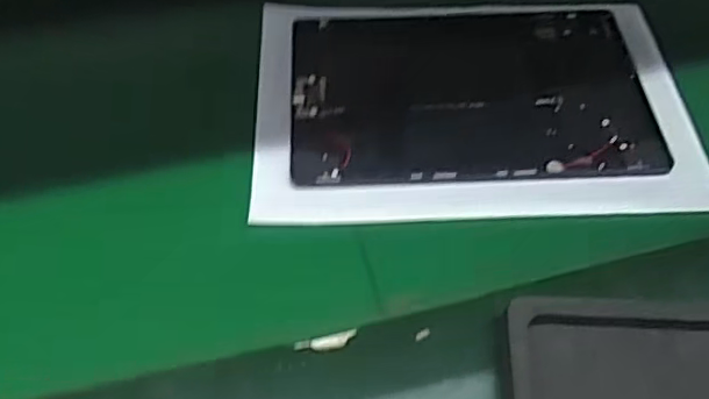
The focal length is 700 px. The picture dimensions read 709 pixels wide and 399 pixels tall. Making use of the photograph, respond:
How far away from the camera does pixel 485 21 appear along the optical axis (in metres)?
0.518

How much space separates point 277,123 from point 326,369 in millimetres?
172

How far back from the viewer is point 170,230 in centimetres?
50.6

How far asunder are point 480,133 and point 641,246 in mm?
122

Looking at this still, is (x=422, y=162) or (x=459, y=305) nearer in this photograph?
(x=459, y=305)

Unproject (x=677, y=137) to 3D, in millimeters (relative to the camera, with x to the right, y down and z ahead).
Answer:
(206, -39, 445)

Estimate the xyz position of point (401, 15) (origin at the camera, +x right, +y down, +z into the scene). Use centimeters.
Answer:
(3.5, -13.6, 52.7)

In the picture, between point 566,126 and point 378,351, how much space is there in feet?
0.655

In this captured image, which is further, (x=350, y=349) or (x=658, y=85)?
(x=658, y=85)

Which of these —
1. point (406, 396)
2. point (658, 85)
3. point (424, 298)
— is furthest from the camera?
point (658, 85)

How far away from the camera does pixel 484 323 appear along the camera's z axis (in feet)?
1.194

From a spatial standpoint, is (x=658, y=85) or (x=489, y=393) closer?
(x=489, y=393)

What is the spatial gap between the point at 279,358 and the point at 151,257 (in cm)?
18.6

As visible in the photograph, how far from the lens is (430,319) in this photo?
36.5 centimetres

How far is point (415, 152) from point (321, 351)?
14.5 cm

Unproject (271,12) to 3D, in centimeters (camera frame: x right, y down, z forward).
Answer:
(-6.1, -13.7, 52.7)

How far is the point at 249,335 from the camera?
0.506 meters

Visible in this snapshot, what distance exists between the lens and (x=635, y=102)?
1.523 feet

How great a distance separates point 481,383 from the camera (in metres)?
0.346

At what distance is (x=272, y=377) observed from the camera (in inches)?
13.59

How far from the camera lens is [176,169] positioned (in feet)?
1.697

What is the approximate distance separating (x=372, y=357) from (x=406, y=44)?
24.4 cm

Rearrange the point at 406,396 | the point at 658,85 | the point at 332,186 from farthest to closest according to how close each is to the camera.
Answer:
1. the point at 658,85
2. the point at 332,186
3. the point at 406,396
